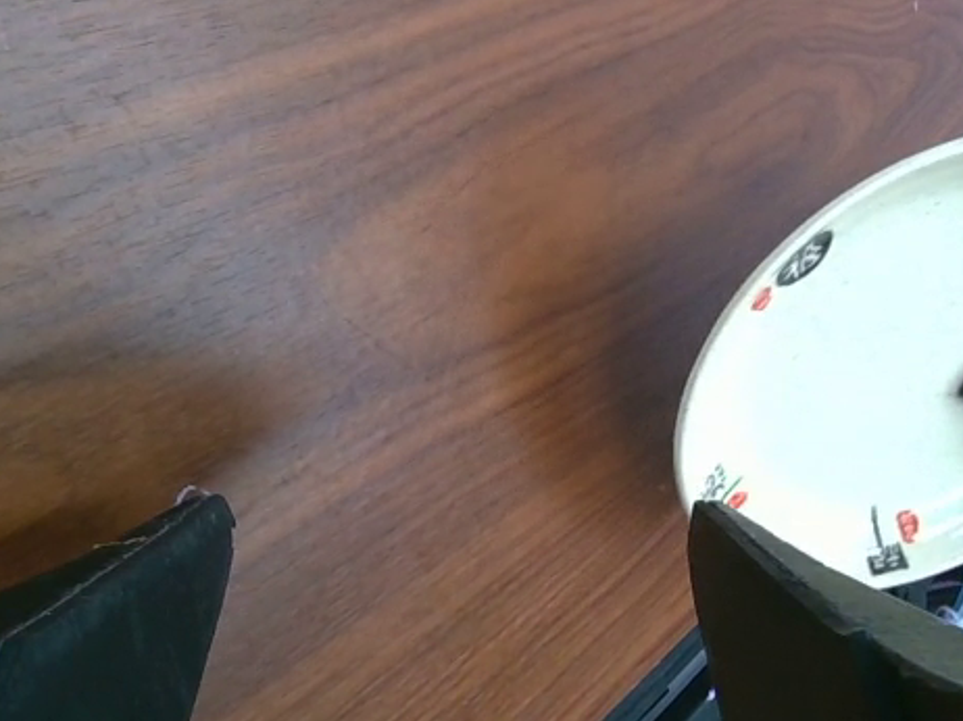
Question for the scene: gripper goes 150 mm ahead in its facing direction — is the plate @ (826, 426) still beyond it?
No

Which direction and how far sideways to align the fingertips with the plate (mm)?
right by 106

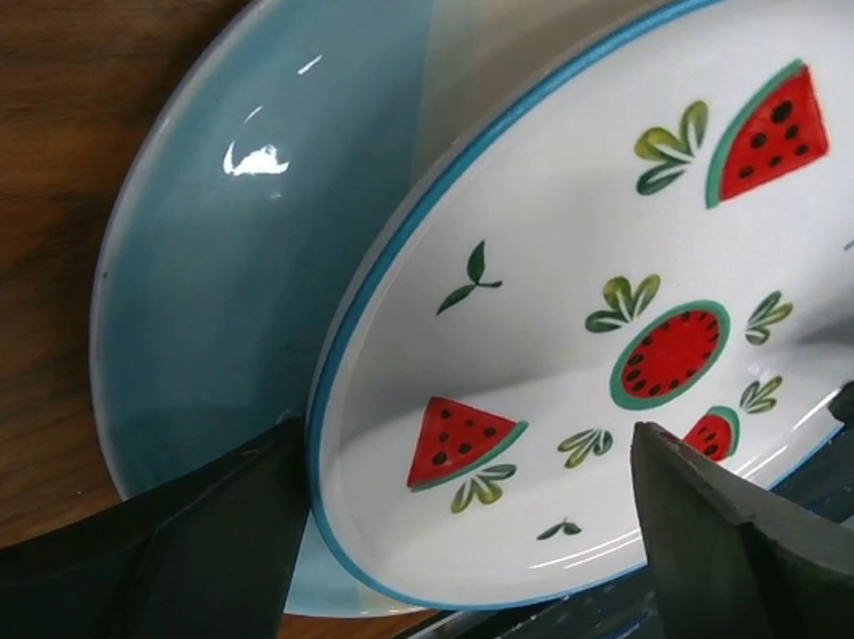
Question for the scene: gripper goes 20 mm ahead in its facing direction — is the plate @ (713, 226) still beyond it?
Yes

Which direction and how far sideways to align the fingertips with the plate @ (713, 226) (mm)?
right by 57

